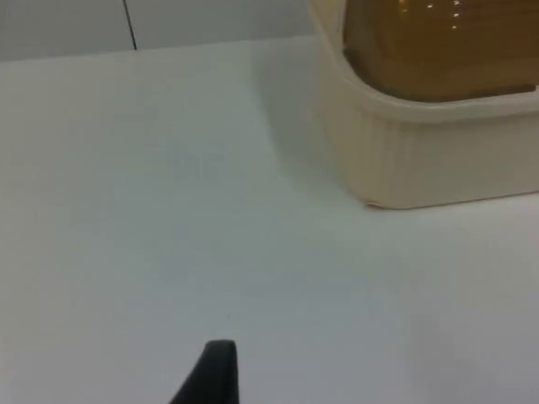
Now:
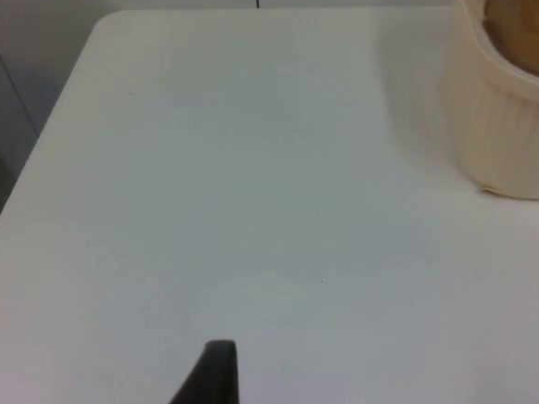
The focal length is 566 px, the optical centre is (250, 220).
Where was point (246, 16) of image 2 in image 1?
[125, 59]
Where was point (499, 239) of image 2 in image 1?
[387, 249]
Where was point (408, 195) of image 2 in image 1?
[301, 218]
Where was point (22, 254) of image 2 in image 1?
out of view
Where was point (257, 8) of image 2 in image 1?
[135, 50]
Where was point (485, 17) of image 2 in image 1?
[345, 46]
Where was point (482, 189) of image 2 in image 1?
[367, 204]
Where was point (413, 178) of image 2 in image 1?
[303, 201]
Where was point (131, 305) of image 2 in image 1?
[33, 371]
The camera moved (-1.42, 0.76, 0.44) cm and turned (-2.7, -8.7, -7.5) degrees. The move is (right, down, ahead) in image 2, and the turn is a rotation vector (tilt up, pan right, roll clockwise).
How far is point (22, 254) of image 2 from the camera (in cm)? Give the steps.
In image 1: out of view, so can't triangulate
Depth by eye ≈ 50.3 cm
